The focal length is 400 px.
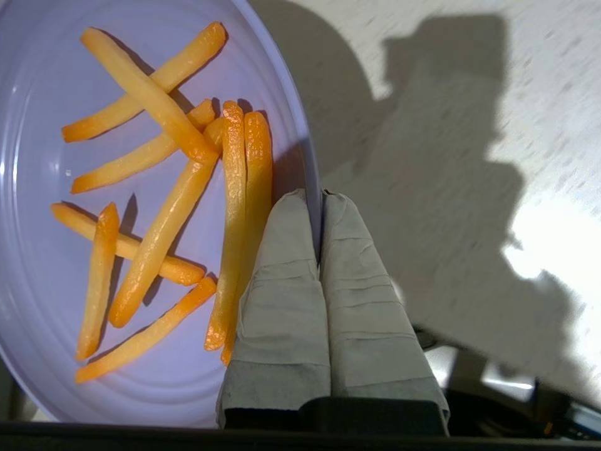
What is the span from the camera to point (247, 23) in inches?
5.17

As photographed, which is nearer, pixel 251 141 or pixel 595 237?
pixel 251 141

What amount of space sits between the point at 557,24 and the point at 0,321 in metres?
0.327

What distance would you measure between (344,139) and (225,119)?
0.483ft

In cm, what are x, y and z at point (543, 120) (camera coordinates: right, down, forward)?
(13.4, -5.8, 23.0)

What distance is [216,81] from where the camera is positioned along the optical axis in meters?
0.152

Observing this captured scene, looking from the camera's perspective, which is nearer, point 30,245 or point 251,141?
point 251,141

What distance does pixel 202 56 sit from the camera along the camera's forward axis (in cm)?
14.9

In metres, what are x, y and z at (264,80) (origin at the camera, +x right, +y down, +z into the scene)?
(-0.013, -0.051, 0.140)

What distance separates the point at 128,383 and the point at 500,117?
0.243 m

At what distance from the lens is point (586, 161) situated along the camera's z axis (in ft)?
0.734

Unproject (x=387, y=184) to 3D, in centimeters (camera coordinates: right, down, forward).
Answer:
(5.6, -2.7, 26.6)

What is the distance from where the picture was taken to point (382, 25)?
258mm

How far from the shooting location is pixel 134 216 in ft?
0.580

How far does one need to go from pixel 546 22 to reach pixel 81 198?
10.28 inches

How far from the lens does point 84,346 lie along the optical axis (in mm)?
178

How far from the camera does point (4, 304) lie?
0.627 feet

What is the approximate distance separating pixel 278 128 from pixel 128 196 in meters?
0.083

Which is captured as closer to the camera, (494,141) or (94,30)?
(94,30)

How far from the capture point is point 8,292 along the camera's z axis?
0.633 feet

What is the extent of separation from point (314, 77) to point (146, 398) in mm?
218
